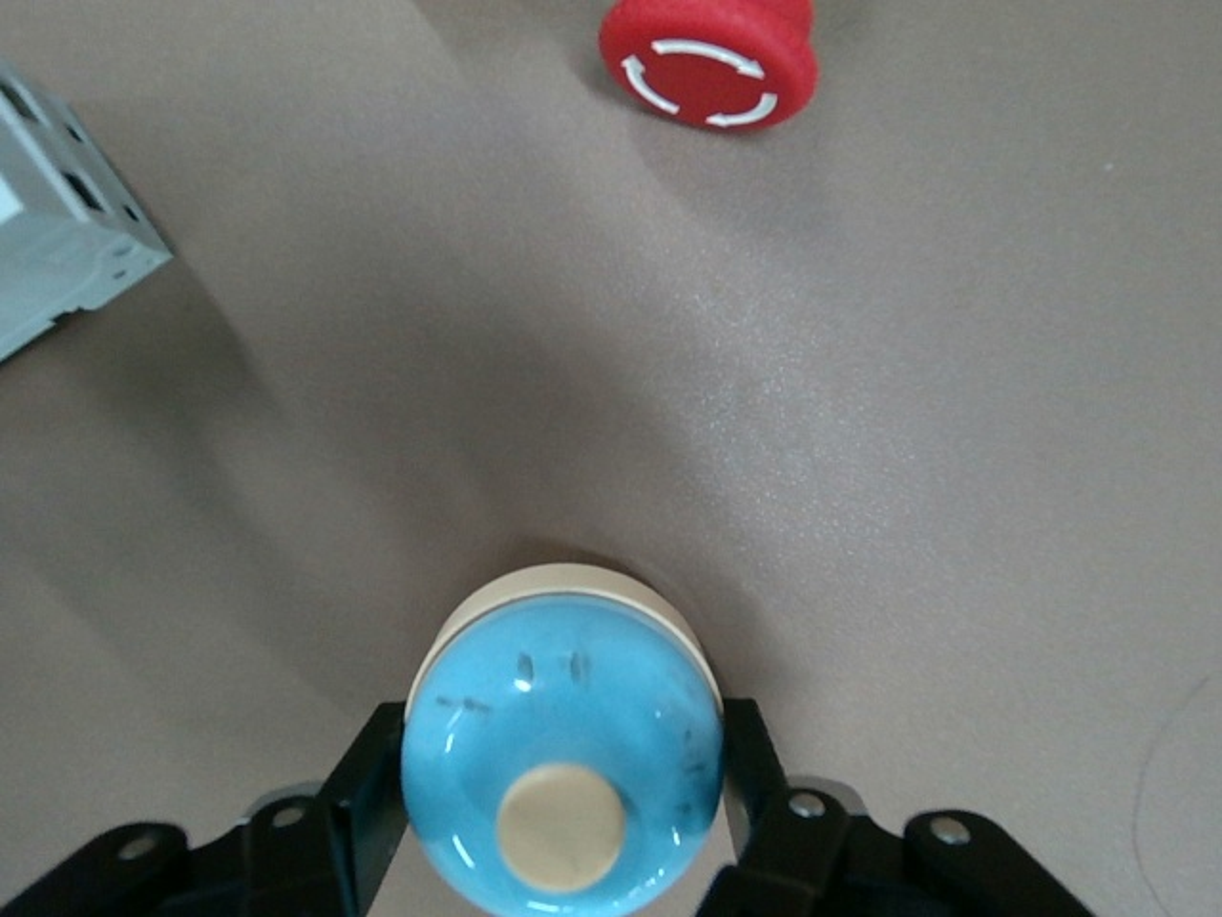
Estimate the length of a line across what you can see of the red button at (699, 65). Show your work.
Physical size ≈ 3.8 cm
Edges: (606, 65), (818, 65)
Apparent size = 818 - 606 = 212 px
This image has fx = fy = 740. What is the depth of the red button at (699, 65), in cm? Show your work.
Depth = focal length · physical size / apparent size = 740 · 3.8 / 212 = 13.3 cm
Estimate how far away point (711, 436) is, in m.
0.156
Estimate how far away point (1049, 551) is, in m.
0.160
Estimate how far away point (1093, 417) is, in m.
0.156
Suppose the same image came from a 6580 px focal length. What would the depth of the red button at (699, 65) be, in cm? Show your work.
Depth = focal length · physical size / apparent size = 6580 · 3.8 / 212 = 117.9 cm
